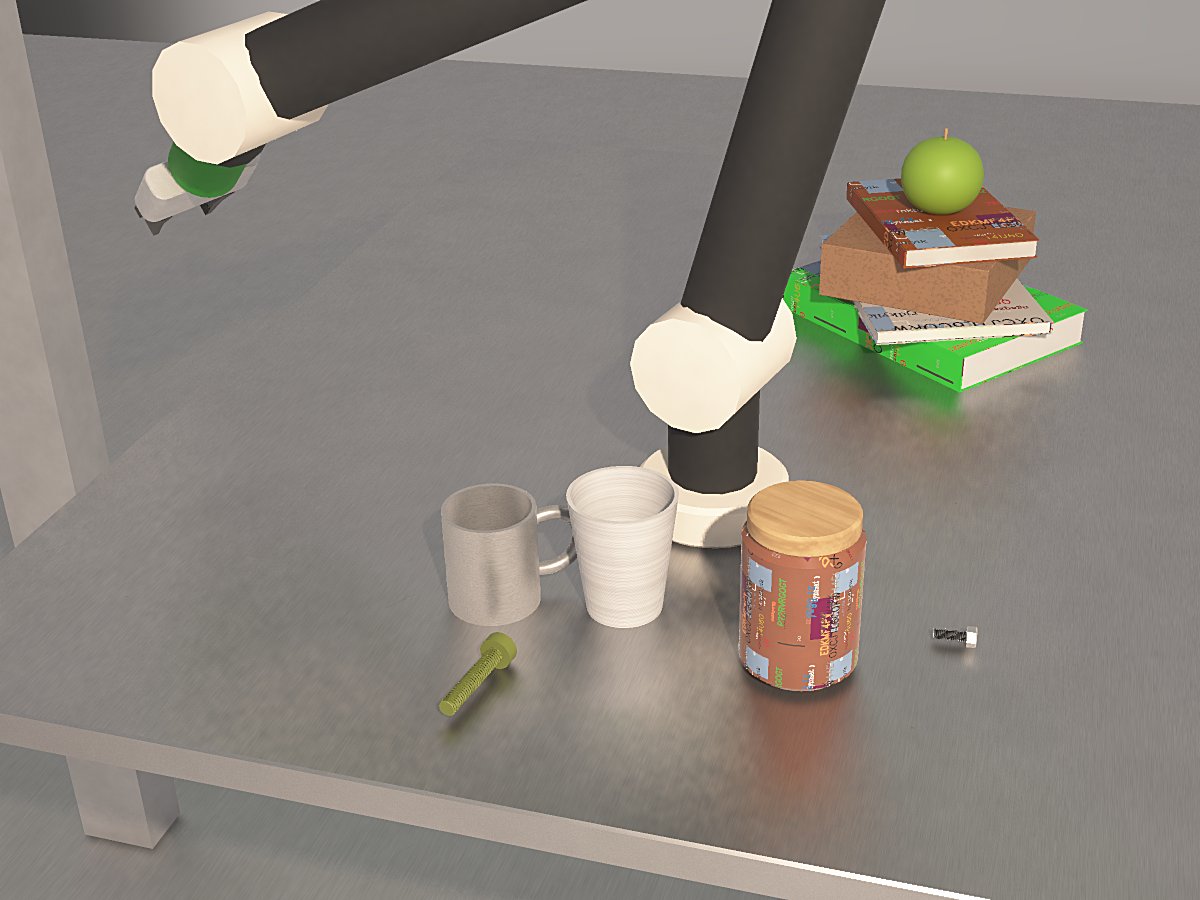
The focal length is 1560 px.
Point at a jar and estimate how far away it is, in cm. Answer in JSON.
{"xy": [801, 585], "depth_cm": 97.1}
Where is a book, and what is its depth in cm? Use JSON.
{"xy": [940, 233], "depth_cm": 140.5}
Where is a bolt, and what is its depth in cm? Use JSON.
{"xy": [490, 659], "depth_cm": 103.1}
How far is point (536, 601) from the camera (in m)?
1.105
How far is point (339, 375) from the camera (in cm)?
144.2
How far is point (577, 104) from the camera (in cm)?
523.1
